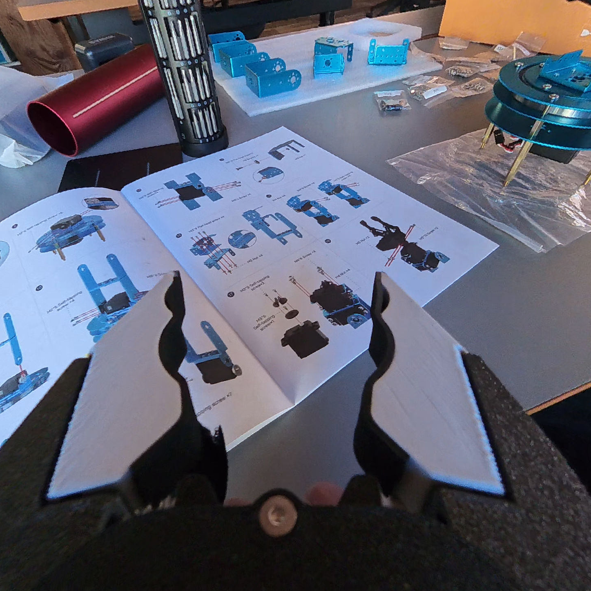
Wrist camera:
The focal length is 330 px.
[INFO] the point at column 106, row 364 z-depth (centimetres): 8.2
[INFO] the point at column 199, row 403–the point at column 405, row 460 distance (centimetres): 13.6
[INFO] distance camera to the point at column 131, row 514 (centimetres): 6.0
[INFO] point-to-point distance the point at column 190, row 541–the point at column 106, row 364 (centimetres): 5.2
[INFO] farther item, the point at column 199, row 403 vs the point at column 166, row 476: point at column 199, row 403
[INFO] depth at the point at column 152, row 481 (centimetres): 6.3
[INFO] camera-to-point at column 405, row 460 distance (centimetres): 6.5
[INFO] measured depth of the point at column 190, row 541 (centimetres): 4.7
